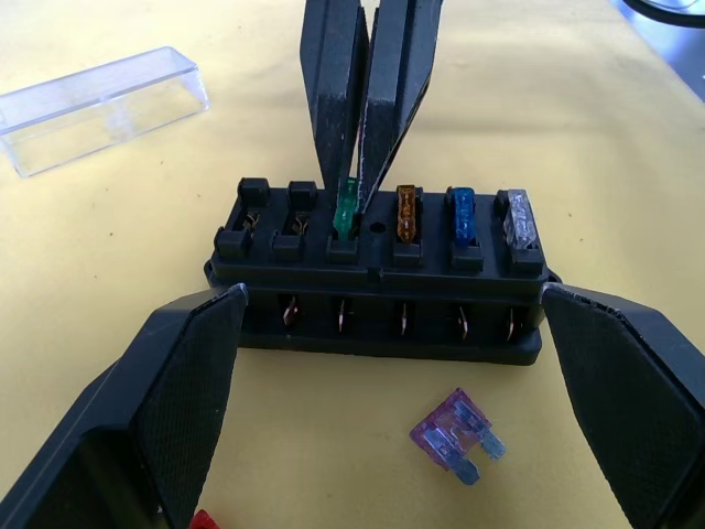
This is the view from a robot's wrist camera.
**Question:** Okay, the spot at (665, 490) versus the purple fuse at (455, 435): which one's closer to the camera?
A: the spot at (665, 490)
B: the purple fuse at (455, 435)
**Answer:** A

**Question:** Okay, the spot at (99, 183) versus the black fuse box at (375, 314): which one's closer to the camera?
A: the spot at (99, 183)
B: the black fuse box at (375, 314)
**Answer:** B

**Question:** Okay, the spot at (212, 96) versus the spot at (389, 85): which one's closer to the camera?
A: the spot at (212, 96)
B: the spot at (389, 85)
**Answer:** B

**Question:** Okay, the spot at (628, 157) versus the spot at (421, 411): which one's closer to the camera?
A: the spot at (421, 411)
B: the spot at (628, 157)
**Answer:** A

**Question:** Tell me the distance from the viewpoint to the spot at (339, 484).
A: 18 cm
B: 11 cm
C: 32 cm
D: 55 cm
**Answer:** B

**Question:** Please give distance of the spot at (665, 490) from the purple fuse at (455, 435).
A: 10 cm
B: 5 cm
C: 17 cm
**Answer:** B

